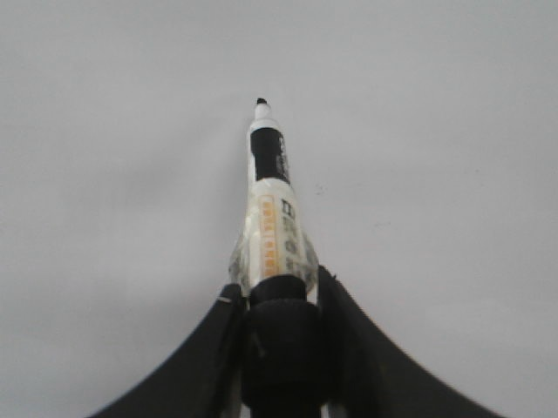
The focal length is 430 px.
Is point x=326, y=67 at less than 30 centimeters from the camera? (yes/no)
Yes.
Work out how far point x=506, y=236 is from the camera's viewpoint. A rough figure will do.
23 centimeters.
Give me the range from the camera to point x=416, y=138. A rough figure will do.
21 centimeters.
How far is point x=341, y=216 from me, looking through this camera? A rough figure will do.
22 centimeters.
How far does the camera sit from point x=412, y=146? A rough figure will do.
21 centimeters.
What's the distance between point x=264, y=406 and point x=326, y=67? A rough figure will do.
16 centimeters.
